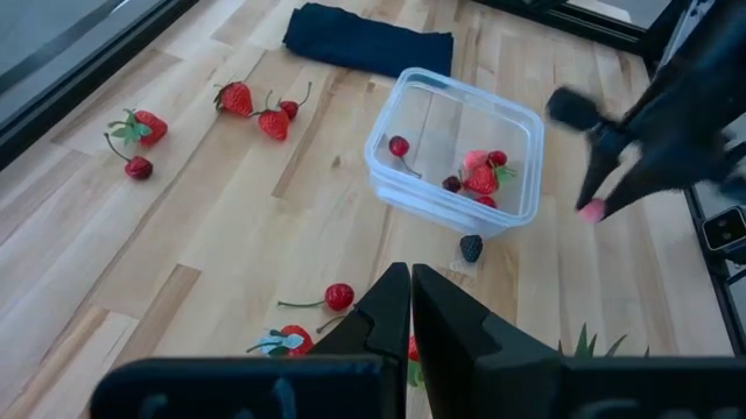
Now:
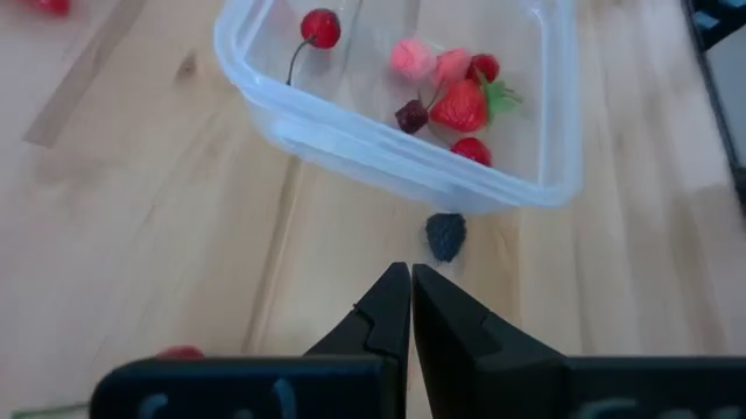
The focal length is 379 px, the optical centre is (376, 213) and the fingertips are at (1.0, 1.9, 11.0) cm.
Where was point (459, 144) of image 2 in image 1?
[479, 199]
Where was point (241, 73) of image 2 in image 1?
[372, 162]
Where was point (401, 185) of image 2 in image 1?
[447, 222]
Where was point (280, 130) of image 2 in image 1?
[380, 192]
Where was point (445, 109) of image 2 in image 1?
[472, 181]
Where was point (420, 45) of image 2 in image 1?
[459, 149]
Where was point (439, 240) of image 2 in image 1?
[467, 249]
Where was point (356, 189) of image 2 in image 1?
[421, 222]
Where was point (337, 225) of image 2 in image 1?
[411, 240]
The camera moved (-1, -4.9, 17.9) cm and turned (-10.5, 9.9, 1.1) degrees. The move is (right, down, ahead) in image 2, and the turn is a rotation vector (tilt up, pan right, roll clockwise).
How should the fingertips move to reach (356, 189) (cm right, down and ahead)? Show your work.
In image 1: (421, 222)
Lens distortion: small
Corrected for the turn = (421, 222) rotated by (10.5, -9.9, -1.1) degrees = (355, 152)
Parallax in y = 152 − 189 = -37 px
Pixels from centre = 152 − 213 = -61 px
Depth = (focal length × move down − pixels from centre × move ahead) ÷ parallax = (379 × (-4.9) − (-61) × 17.9) ÷ (-37) = (-1857.1 − (-1091.9)) ÷ (-37) = -765.2 ÷ (-37) = 20.7 cm
Right of the camera = (x − centre x) × depth ÷ focal length = (356 − 376) × 20.7 ÷ 379 = -1.1 cm
Down from the camera = (y − centre y) × depth ÷ focal length = (189 − 213) × 20.7 ÷ 379 = -1.3 cm
From the fingertips = (right, down, depth) − fingertips = (-1.1, -1.3, 20.7) − (1.0, 1.9, 11.0) = (-2.1, -3.2, 9.7) cm
Would closing now pinch that exact spot? no
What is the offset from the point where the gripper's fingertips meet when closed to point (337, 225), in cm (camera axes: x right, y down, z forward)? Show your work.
In image 1: (411, 240)
Lens distortion: small
Corrected for the turn = (411, 240) rotated by (10.5, -9.9, -1.1) degrees = (345, 170)
Parallax in y = 170 − 225 = -55 px
Pixels from centre = 170 − 213 = -43 px
Depth = (focal length × move down − pixels from centre × move ahead) ÷ parallax = (379 × (-4.9) − (-43) × 17.9) ÷ (-55) = (-1857.1 − (-769.7)) ÷ (-55) = -1087.4 ÷ (-55) = 19.8 cm
Right of the camera = (x − centre x) × depth ÷ focal length = (337 − 376) × 19.8 ÷ 379 = -2.0 cm
Down from the camera = (y − centre y) × depth ÷ focal length = (225 − 213) × 19.8 ÷ 379 = 0.6 cm
From the fingertips = (right, down, depth) − fingertips = (-2.0, 0.6, 19.8) − (1.0, 1.9, 11.0) = (-3.0, -1.3, 8.8) cm
Would closing now pinch that exact spot? no
